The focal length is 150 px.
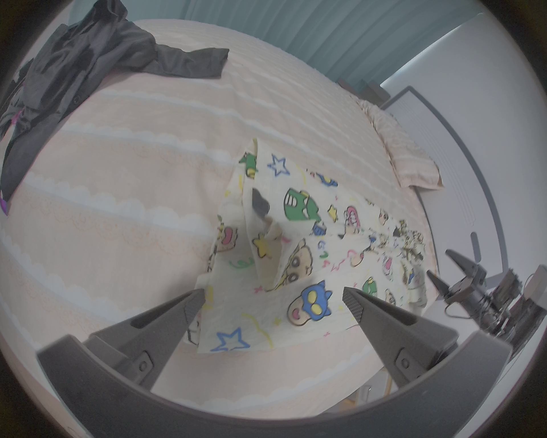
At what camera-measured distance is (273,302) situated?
10.9 cm

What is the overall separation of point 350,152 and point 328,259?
0.286m

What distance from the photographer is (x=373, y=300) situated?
63 millimetres

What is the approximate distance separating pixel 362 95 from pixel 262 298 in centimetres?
182.7

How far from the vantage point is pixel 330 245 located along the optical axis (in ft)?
0.507

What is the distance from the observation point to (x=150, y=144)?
0.359ft

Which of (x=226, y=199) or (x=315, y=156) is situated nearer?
(x=226, y=199)

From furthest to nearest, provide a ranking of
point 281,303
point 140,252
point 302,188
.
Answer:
point 302,188, point 281,303, point 140,252

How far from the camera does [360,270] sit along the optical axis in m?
0.176

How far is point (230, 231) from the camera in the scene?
0.116m

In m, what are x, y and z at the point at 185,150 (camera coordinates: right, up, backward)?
(-0.087, 0.068, -0.125)

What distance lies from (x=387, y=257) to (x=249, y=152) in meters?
0.284

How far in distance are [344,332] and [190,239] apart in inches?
7.75

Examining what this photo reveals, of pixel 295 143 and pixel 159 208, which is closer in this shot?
pixel 159 208

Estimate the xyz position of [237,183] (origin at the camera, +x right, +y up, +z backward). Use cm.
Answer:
(-3.4, 3.3, -13.6)

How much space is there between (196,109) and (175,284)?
0.196 m

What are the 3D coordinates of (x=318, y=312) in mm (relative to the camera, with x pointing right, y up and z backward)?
(45, -94, -128)

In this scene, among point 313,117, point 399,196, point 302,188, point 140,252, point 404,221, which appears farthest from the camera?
point 399,196

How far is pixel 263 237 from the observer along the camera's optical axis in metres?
0.125

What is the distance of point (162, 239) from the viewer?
0.311 ft

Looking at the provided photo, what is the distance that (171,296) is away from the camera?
85mm

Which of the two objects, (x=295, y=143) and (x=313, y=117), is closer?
(x=295, y=143)

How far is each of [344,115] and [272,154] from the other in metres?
0.496
